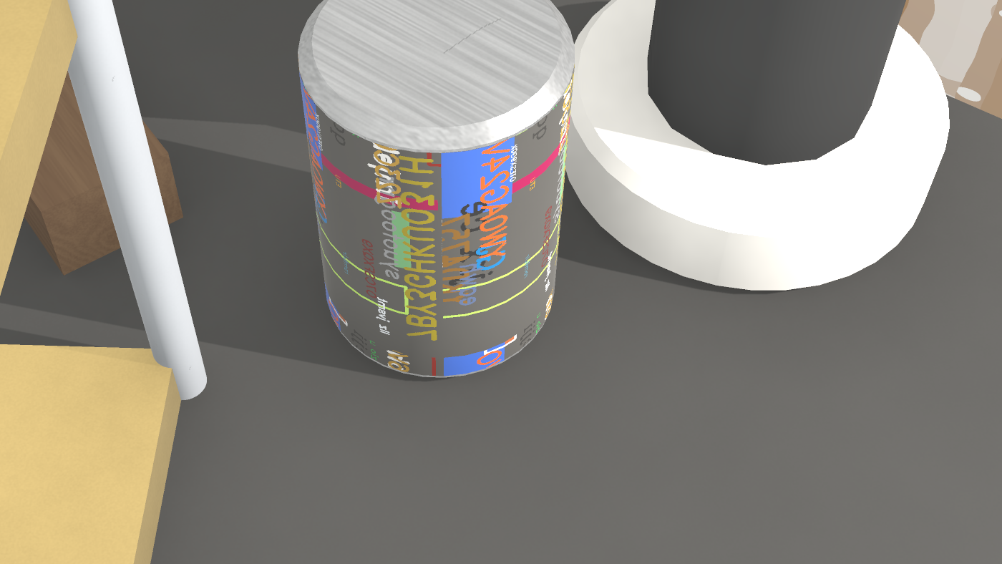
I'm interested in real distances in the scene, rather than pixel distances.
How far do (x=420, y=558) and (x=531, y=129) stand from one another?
12.8 centimetres

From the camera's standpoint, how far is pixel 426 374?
430 millimetres

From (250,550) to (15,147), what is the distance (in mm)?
164

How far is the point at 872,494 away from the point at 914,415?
33mm

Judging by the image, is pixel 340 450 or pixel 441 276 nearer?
pixel 441 276

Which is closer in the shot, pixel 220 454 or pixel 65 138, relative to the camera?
pixel 220 454

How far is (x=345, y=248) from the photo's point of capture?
0.40 m

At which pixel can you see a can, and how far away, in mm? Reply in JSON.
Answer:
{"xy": [438, 173], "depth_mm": 358}

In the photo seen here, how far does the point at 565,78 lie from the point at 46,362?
0.18 m

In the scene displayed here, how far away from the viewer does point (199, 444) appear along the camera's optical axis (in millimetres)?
420

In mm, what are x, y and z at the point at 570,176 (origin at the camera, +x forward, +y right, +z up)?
(480, 24, 36)

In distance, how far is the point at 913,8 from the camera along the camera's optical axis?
684 millimetres

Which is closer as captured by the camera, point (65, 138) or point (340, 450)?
point (340, 450)

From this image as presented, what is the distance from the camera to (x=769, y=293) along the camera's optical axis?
0.46 meters

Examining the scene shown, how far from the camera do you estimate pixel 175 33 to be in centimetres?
53.0

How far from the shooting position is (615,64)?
1.558 ft

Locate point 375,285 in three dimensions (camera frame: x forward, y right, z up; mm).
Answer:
(402, -36, -1)

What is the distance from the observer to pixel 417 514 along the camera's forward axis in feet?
1.33
